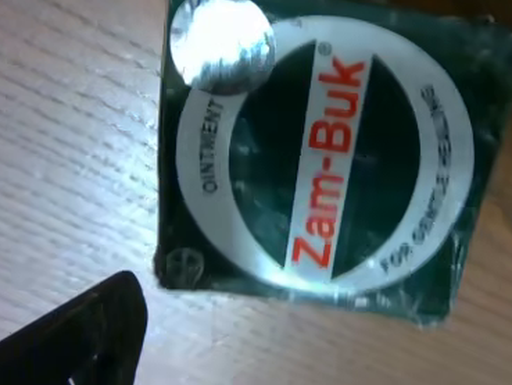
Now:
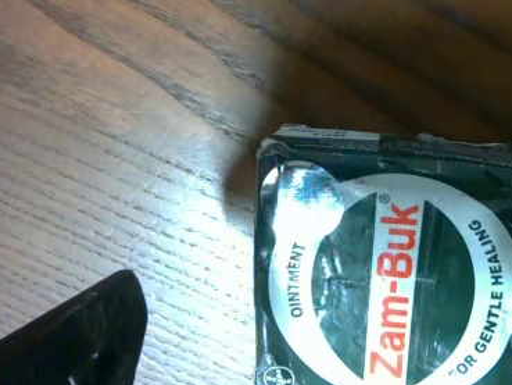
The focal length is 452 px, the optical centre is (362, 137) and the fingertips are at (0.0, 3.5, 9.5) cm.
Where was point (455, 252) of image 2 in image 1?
[402, 124]
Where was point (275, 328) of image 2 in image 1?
[182, 205]
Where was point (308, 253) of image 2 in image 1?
[227, 114]
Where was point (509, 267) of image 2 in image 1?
[460, 146]
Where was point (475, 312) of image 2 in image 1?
[416, 195]
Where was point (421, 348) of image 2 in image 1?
[352, 235]
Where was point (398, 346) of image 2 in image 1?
[327, 233]
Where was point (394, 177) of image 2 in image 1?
[339, 21]
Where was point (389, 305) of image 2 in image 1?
[320, 184]
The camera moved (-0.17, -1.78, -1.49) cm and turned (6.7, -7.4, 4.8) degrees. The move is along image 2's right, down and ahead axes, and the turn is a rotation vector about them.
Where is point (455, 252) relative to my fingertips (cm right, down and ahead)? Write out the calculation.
Same point in image 1: (402, 124)
Lens distortion: small
Without the rotation = (402, 124) rotated by (-6.7, 7.4, -4.8) degrees = (463, 171)
Shift in y = 171 - 252 = -81 px
Pixels from centre = 171 - 137 = 34 px
Depth = (focal length * move down - pixels from centre * move ahead) / shift = (452 * (-1.78) - 34 * (-1.49)) / (-81) = (-804.56 - (-50.66)) / (-81) = -753.9 / (-81) = 9.3 cm
Right of the camera = (x - centre x) * depth / focal length = (455 - 362) * 9.3 / 452 = 1.9 cm
Down from the camera = (y - centre y) * depth / focal length = (252 - 137) * 9.3 / 452 = 2.4 cm
Offset = (right, down, depth) - fingertips = (1.9, 2.4, 9.3) - (0.0, 3.5, 9.5) = (1.9, -1.1, -0.2) cm
Between the fingers? maybe
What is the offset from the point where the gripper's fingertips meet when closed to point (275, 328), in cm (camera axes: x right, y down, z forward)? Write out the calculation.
Same point in image 1: (182, 205)
Lens distortion: small
Without the rotation = (182, 205) rotated by (-6.7, 7.4, -4.8) degrees = (251, 269)
Shift in y = 269 - 328 = -59 px
Pixels from centre = 269 - 137 = 132 px
Depth = (focal length * move down - pixels from centre * move ahead) / shift = (452 * (-1.78) - 132 * (-1.49)) / (-59) = (-804.56 - (-196.68)) / (-59) = -607.88 / (-59) = 10.3 cm
Right of the camera = (x - centre x) * depth / focal length = (275 - 362) * 10.3 / 452 = -2.0 cm
Down from the camera = (y - centre y) * depth / focal length = (328 - 137) * 10.3 / 452 = 4.4 cm
Offset = (right, down, depth) - fingertips = (-2.0, 4.4, 10.3) - (0.0, 3.5, 9.5) = (-2.0, 0.9, 0.8) cm
Between the fingers? maybe
